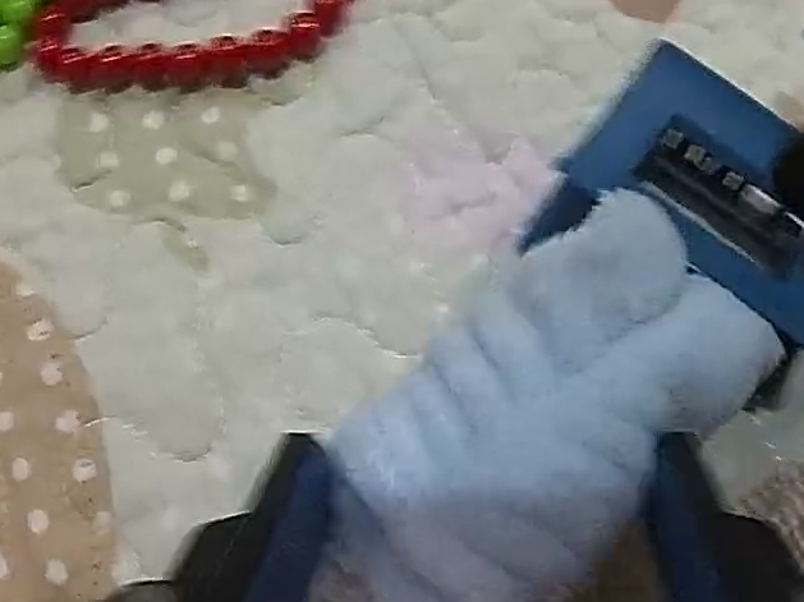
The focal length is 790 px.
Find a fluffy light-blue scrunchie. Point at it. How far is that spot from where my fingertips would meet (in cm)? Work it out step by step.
Where the fingertips would meet: pixel (488, 456), depth ≈ 13.1 cm
Fluffy light-blue scrunchie: pixel (527, 416), depth ≈ 11.0 cm
Forward = object depth − fingertip depth = 11.0 − 13.1 = -2.1 cm
Right of the fingertips ≈ 0.5 cm
Down from the fingertips ≈ -1.1 cm
Straight-line distance = √(forward² + right² + down²) = √((-2.1)² + 0.5² + (-1.1)²) = 2.4 cm
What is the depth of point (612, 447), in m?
0.110
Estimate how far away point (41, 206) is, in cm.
15.1
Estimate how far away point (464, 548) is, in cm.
10.3
